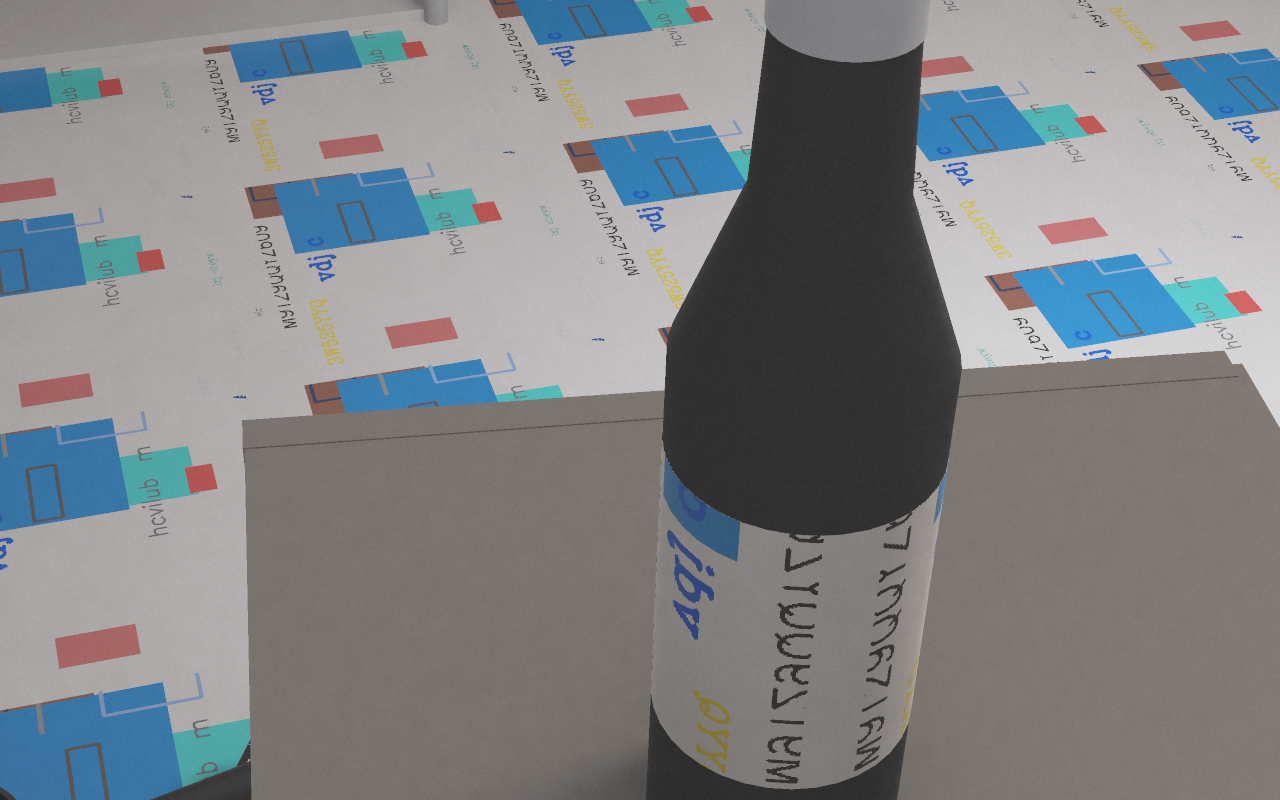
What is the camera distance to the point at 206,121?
1.845 metres

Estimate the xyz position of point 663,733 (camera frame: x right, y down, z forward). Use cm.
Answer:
(0.5, 7.5, 50.6)

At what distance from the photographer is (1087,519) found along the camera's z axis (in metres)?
0.626

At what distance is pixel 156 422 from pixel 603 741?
1.038m

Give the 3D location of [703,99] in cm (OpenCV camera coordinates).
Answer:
(5.4, -25.5, 189.5)

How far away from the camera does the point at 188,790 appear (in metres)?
1.140

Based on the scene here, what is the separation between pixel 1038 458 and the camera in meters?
0.646

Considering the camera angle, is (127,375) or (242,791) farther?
(127,375)

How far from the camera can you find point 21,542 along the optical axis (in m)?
1.441

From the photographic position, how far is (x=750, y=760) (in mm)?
488

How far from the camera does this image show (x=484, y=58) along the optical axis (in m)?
1.938

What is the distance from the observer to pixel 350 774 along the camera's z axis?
1.786ft

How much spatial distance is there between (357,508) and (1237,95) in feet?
4.800

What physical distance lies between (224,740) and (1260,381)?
2.567 ft

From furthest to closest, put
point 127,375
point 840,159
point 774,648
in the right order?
point 127,375
point 774,648
point 840,159

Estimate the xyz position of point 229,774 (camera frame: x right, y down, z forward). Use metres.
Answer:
(-0.210, 0.192, 1.144)

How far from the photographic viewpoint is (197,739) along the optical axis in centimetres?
131.3

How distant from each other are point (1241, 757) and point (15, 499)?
1074 mm

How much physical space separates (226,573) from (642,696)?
0.897 meters

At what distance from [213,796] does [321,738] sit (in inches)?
24.09

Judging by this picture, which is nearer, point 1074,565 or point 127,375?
point 1074,565

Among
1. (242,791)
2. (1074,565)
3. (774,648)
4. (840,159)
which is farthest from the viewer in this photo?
(242,791)
